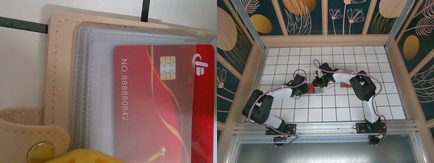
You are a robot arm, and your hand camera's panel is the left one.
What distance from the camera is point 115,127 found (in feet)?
0.324

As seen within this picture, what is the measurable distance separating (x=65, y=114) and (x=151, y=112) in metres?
0.040

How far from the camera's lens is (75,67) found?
94 millimetres

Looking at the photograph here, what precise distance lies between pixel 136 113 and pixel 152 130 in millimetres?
12

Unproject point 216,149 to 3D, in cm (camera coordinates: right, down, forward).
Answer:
(5.7, 3.6, 12.3)

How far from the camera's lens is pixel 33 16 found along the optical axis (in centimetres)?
9.0

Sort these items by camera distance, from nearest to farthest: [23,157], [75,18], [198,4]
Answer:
1. [23,157]
2. [75,18]
3. [198,4]

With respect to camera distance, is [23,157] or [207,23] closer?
[23,157]

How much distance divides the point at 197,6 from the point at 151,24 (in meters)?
0.031

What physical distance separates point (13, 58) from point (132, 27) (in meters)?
0.056

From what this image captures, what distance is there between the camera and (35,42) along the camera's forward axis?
91mm

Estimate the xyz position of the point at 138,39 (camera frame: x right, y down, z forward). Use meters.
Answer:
(0.013, -0.019, 0.102)

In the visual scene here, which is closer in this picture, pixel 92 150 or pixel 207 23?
pixel 92 150

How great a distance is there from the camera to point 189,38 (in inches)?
4.44

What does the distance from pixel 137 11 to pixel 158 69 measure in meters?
0.030

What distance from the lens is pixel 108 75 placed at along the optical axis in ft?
0.318

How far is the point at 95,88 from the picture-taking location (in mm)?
96

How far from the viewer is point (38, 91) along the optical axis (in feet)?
0.303

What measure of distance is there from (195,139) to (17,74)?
0.091 meters

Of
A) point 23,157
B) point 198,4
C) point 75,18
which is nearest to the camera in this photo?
point 23,157

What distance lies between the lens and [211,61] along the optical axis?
0.116 meters

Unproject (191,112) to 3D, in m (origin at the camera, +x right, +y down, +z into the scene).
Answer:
(0.040, 0.015, 0.113)
